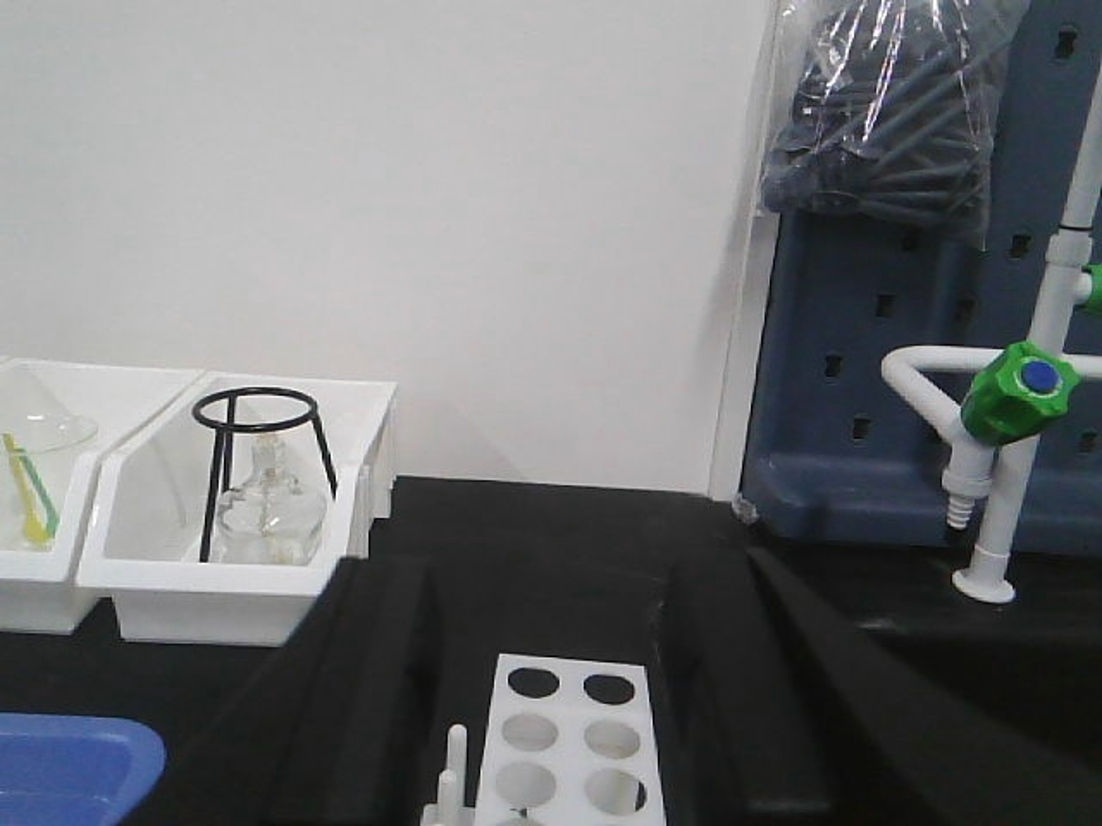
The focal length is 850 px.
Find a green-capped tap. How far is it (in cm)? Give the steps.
Pixel: (1020, 394)
Endpoints: (973, 436), (1059, 360)
Size in the image = √((1059 - 973)² + (436 - 360)²) = 115 px
True size ≈ 5.5 cm
Distance from the camera = focal length · true size / size in the image = 850 · 5.5 / 115 = 40.7 cm
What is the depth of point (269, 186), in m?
0.717
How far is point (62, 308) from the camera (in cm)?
74.9
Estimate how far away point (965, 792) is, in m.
0.064
